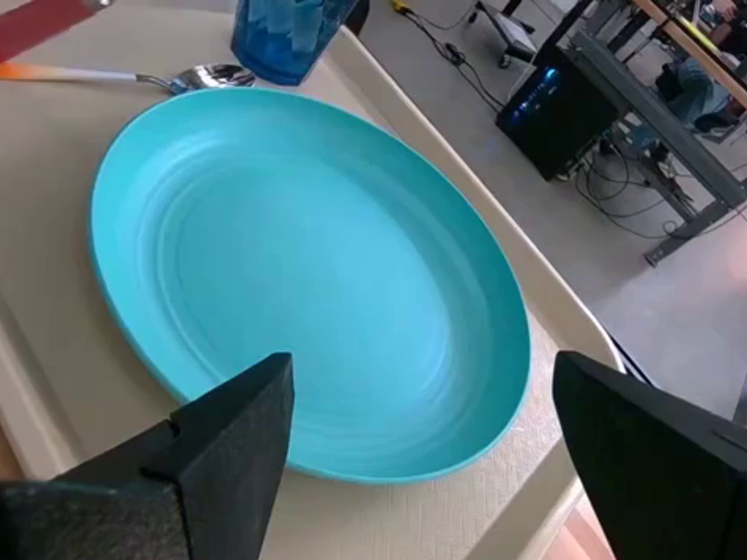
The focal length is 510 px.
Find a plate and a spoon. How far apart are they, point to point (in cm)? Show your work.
Plate: at (311, 268), depth ≈ 29.3 cm
Spoon: at (90, 73), depth ≈ 29.7 cm
Difference across the image ≈ 17.4 cm
Depth difference = 29.7 - 29.3 = 0.4 cm
Total distance = √(difference across the image² + depth difference²) = √(17.4² + 0.4²) = 17.4 cm
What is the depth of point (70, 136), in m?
0.270
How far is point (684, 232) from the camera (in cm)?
268.5
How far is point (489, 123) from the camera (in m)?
2.744
